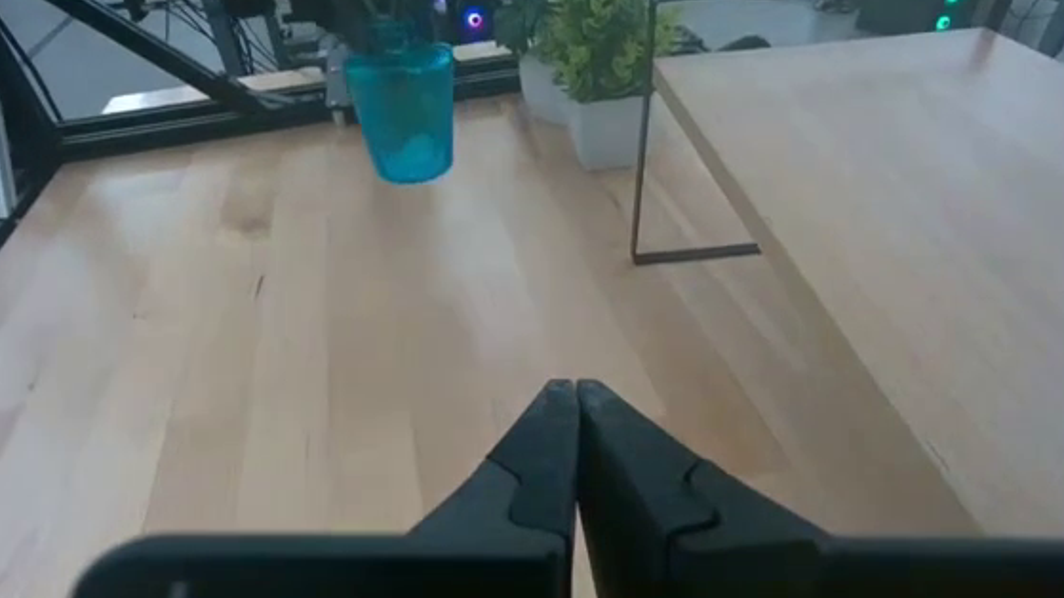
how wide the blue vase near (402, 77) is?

The blue vase near (402, 77): about 0.061 metres.

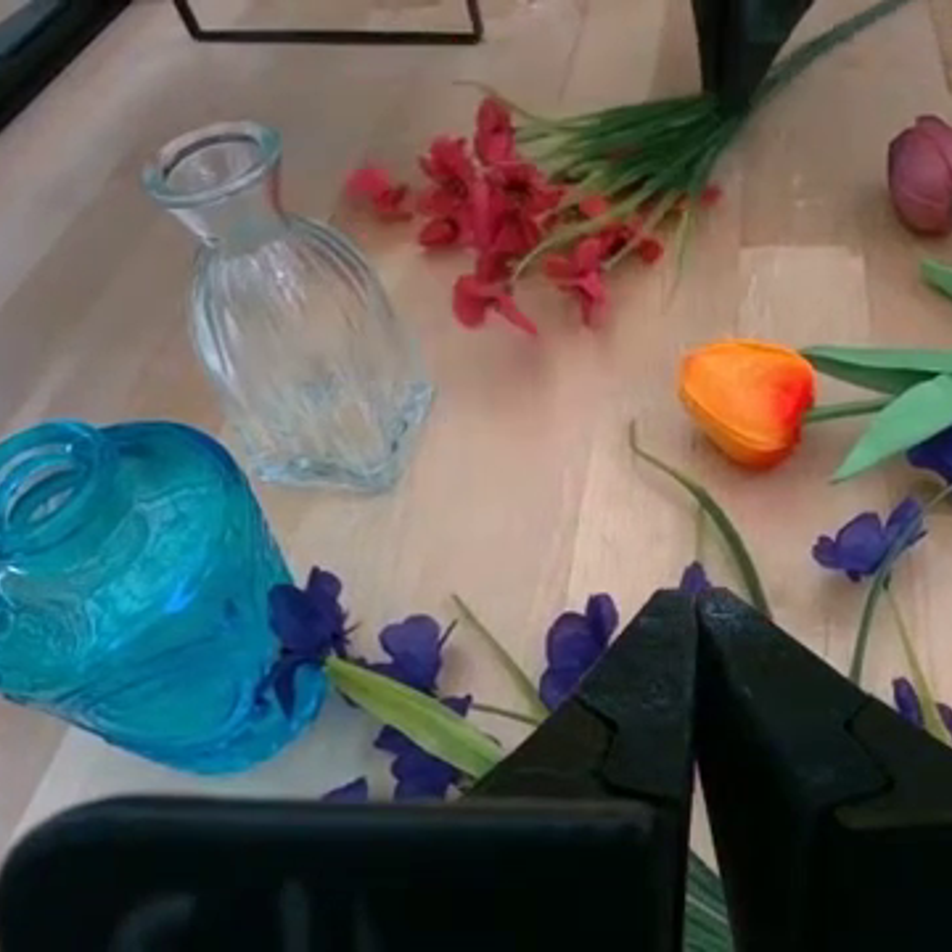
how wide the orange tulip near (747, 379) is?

The orange tulip near (747, 379): about 0.038 metres.

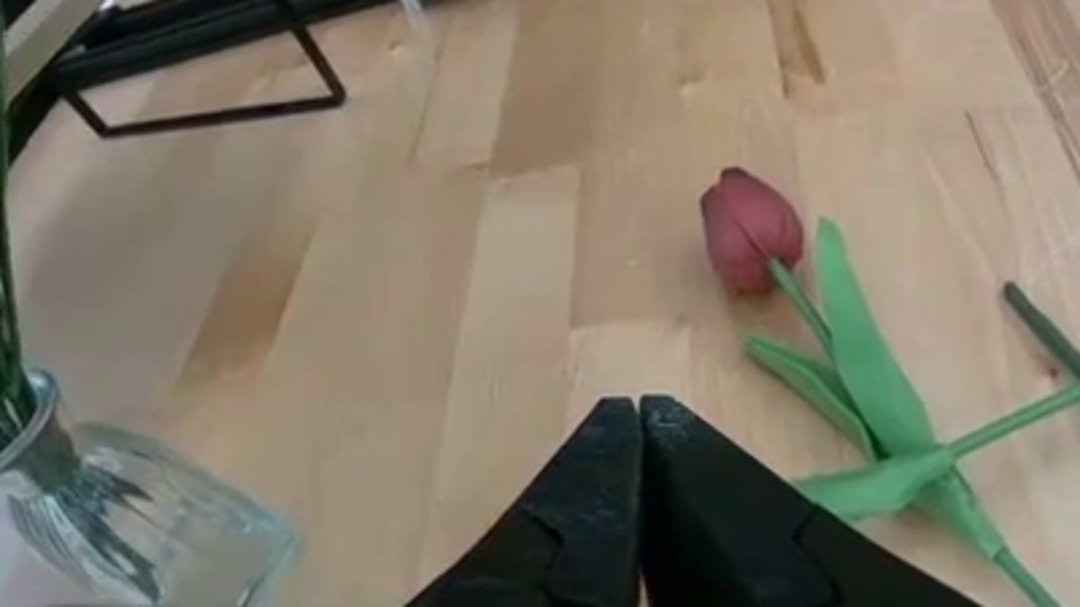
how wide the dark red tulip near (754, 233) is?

The dark red tulip near (754, 233): about 0.037 metres.

